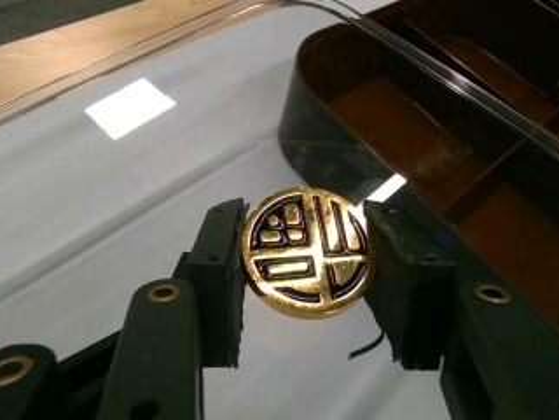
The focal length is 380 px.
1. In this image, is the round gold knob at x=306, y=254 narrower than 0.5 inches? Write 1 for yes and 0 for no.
0
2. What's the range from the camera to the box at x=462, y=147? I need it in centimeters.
28.8
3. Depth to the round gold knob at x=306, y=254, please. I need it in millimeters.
91
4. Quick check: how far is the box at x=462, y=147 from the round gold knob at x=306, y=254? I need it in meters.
0.247
